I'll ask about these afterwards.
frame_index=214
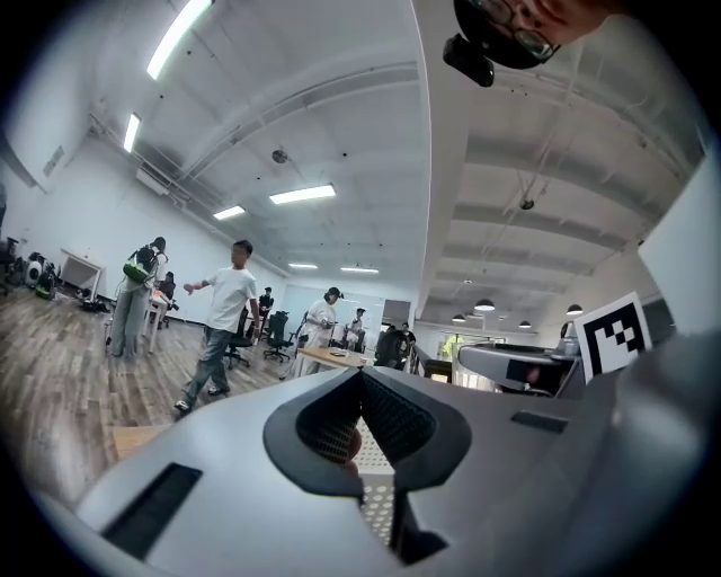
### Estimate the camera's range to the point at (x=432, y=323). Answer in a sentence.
The point at (x=432, y=323) appears at a camera distance of 19.2 ft.

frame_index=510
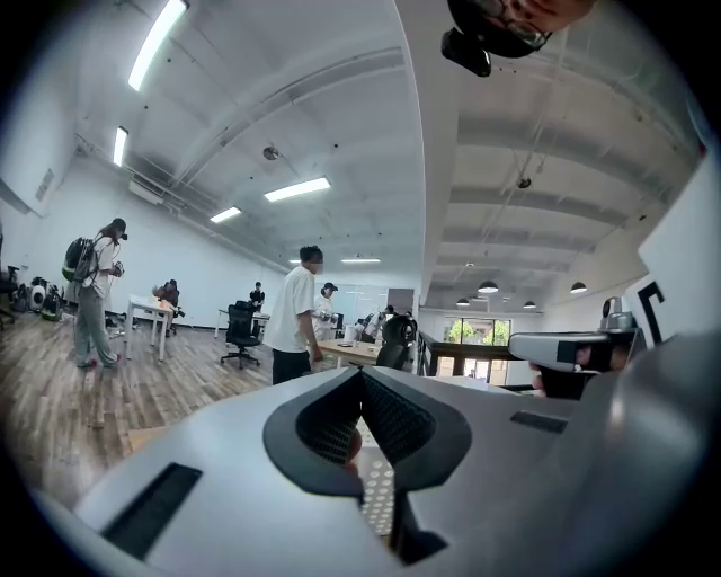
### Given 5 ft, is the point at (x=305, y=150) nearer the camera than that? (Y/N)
N

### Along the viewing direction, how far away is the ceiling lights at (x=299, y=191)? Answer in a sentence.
The ceiling lights at (x=299, y=191) sits 7.4 ft from the camera.

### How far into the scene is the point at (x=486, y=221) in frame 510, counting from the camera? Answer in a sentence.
The point at (x=486, y=221) in frame 510 lies at roughly 11.2 ft from the camera.

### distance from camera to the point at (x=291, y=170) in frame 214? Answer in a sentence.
The point at (x=291, y=170) in frame 214 appears at a camera distance of 9.2 ft.

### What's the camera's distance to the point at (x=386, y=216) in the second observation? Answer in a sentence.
Seen from the camera, the point at (x=386, y=216) in the second observation lies at a depth of 13.2 ft.

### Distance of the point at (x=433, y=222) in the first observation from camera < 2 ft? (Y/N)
N

